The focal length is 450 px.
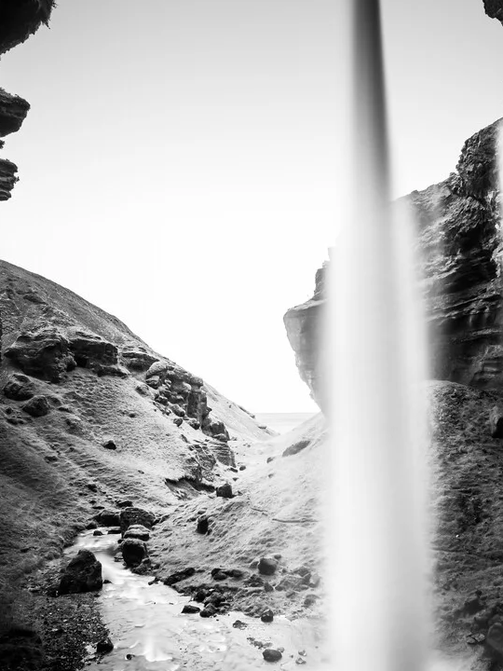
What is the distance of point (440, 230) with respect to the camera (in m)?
23.3

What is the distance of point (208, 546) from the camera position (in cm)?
1811

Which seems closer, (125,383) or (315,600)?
(315,600)

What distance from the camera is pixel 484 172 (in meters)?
20.2

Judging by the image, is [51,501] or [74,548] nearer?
[74,548]

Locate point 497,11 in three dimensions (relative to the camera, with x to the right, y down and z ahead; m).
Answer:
(7.55, -9.92, 13.08)

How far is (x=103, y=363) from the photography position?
1718 inches

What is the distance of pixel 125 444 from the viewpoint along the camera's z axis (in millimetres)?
34275

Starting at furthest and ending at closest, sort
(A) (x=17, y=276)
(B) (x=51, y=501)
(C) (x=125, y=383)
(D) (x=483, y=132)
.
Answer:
1. (A) (x=17, y=276)
2. (C) (x=125, y=383)
3. (B) (x=51, y=501)
4. (D) (x=483, y=132)

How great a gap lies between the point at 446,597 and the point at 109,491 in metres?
21.2

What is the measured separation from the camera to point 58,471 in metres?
28.0

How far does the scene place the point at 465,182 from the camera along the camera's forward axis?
21.1 metres

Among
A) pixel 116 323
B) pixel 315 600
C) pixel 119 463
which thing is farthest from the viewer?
pixel 116 323

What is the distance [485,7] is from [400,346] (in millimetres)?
14129

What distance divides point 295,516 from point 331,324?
1120cm

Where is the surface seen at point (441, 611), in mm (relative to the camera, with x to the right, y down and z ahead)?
(4866, 7082, 11122)

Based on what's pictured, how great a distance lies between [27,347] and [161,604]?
31027 millimetres

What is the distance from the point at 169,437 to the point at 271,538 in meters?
21.6

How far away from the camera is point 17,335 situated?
44086mm

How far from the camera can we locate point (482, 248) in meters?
21.1

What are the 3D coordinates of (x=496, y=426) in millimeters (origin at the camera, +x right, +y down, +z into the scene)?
(9647, 3576, 16830)

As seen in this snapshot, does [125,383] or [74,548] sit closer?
[74,548]

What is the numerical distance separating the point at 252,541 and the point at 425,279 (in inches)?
602
